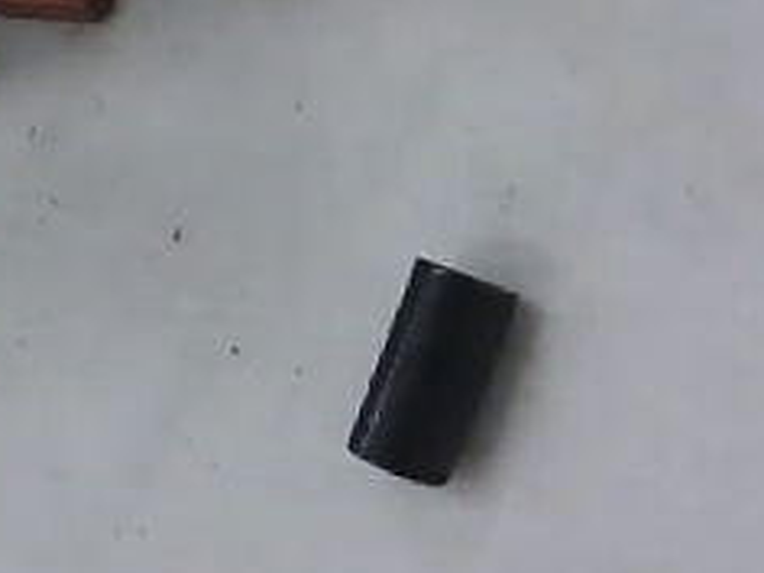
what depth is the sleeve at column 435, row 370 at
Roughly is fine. 25 cm.
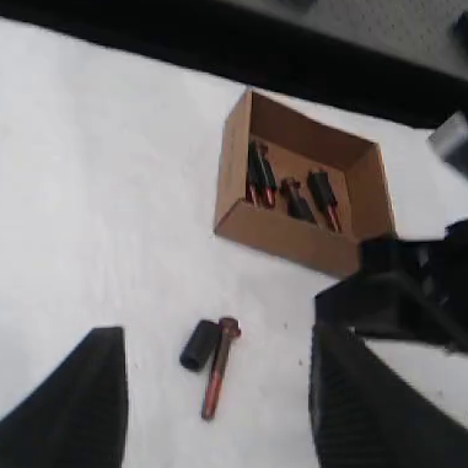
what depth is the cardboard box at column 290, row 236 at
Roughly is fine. 49 cm.
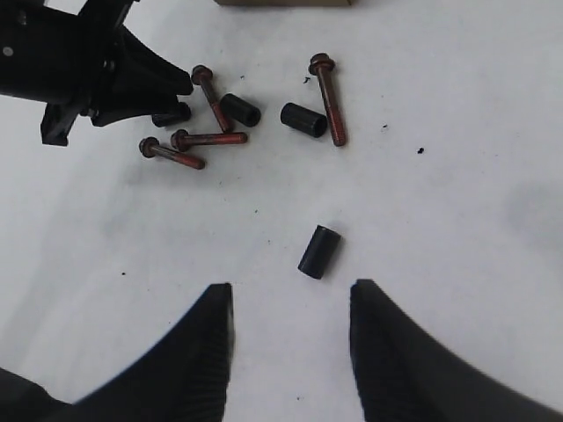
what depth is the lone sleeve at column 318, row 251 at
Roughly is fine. 29 cm.
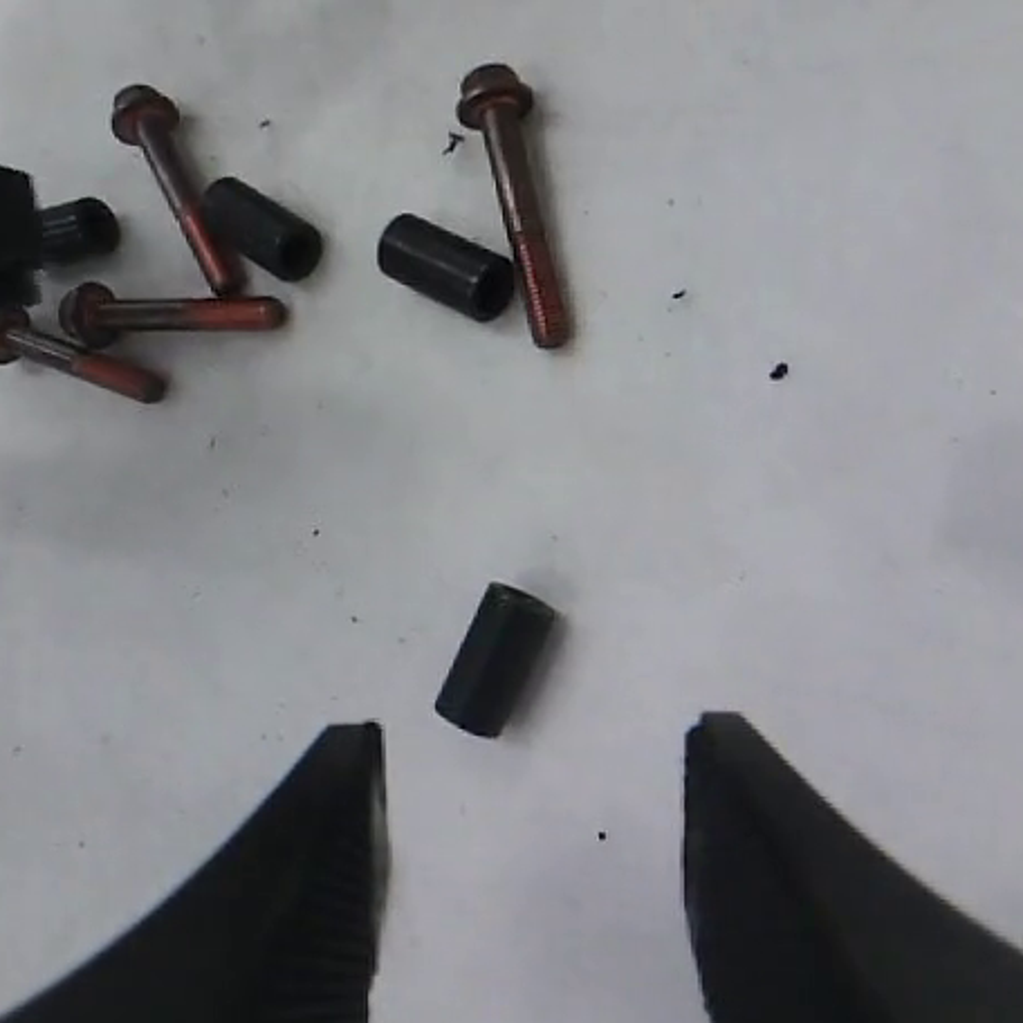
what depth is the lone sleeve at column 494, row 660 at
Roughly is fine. 26 cm.
